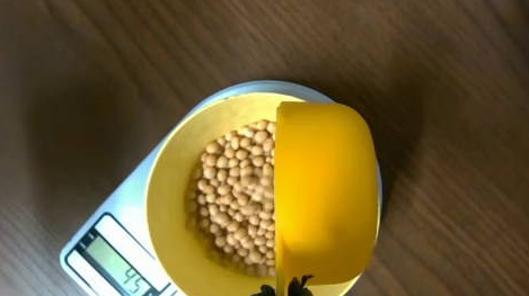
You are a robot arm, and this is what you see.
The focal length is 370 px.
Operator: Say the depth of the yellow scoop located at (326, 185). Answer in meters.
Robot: Roughly 0.109 meters.
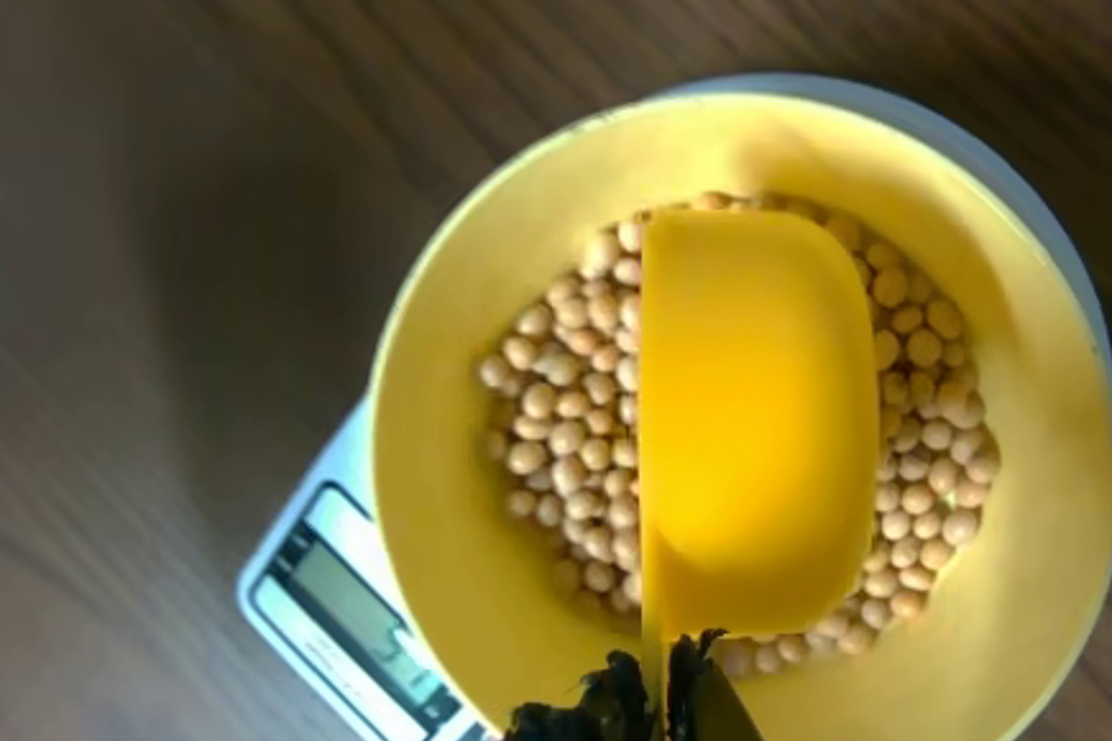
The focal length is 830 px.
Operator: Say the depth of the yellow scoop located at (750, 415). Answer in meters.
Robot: Roughly 0.101 meters.
